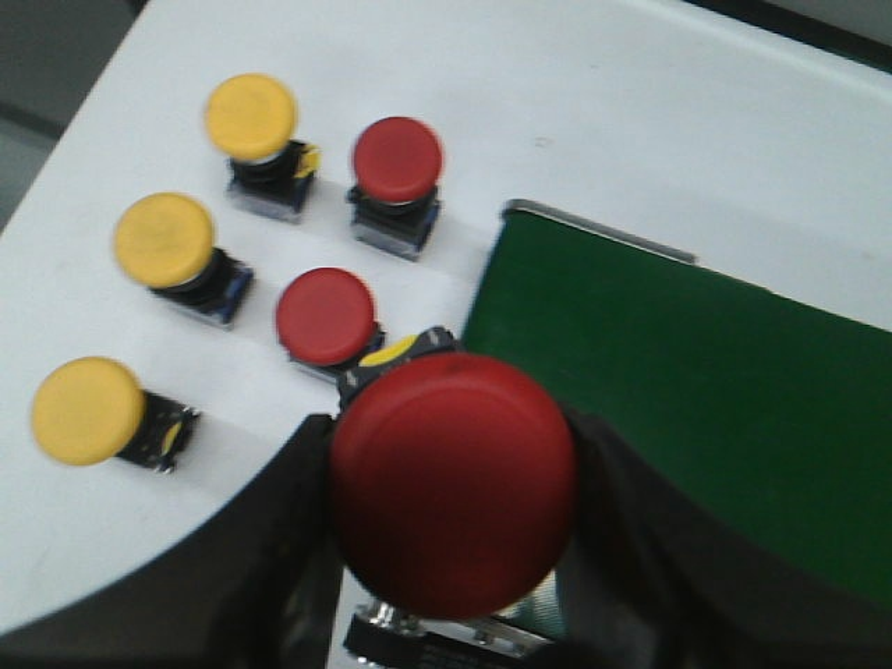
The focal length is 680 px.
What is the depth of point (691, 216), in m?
0.361
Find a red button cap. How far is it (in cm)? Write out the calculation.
Location: (453, 470)
Opposite edges: (452, 354), (452, 618)
Size in pixels = 618 - 354 = 264 px
True size ≈ 4.0 cm
Depth = focal length · true size / size in pixels = 680 · 4.0 / 264 = 10.3 cm
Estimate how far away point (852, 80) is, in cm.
39.2
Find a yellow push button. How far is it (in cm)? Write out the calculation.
Location: (252, 110)
Opposite edges: (205, 117), (296, 117)
Size in pixels = 296 - 205 = 91 px
True size ≈ 3.6 cm
Depth = focal length · true size / size in pixels = 680 · 3.6 / 91 = 26.9 cm
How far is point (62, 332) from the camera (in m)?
0.325
